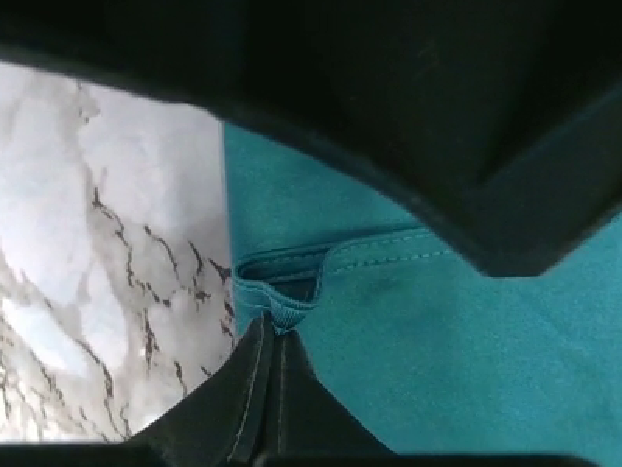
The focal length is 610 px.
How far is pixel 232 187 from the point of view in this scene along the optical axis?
164mm

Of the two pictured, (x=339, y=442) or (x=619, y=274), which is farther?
(x=619, y=274)

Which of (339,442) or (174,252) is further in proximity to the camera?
(174,252)

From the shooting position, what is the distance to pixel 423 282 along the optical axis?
16.3cm

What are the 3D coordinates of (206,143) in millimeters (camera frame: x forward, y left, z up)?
(165, 28, 24)

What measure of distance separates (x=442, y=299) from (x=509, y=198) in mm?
85

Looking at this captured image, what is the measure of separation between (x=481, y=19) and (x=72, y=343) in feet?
0.48

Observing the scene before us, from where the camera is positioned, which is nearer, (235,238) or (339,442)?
(339,442)

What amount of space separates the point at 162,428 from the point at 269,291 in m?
0.08

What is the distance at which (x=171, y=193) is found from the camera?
0.17 meters

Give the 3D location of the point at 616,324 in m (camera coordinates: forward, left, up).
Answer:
(0.164, -0.083, -0.025)

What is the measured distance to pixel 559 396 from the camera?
16.4 cm

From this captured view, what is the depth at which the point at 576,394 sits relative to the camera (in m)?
0.16

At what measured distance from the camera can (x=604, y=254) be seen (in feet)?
0.54

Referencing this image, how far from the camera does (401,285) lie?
0.16 m

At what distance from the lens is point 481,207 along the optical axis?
0.271 ft

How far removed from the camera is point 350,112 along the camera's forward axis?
6.1 centimetres

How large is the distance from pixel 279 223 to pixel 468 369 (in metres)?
0.07

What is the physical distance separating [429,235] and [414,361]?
1.35 inches

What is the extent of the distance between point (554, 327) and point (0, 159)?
15.7cm

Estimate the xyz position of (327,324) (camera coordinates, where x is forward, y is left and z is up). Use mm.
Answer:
(164, -4, -25)
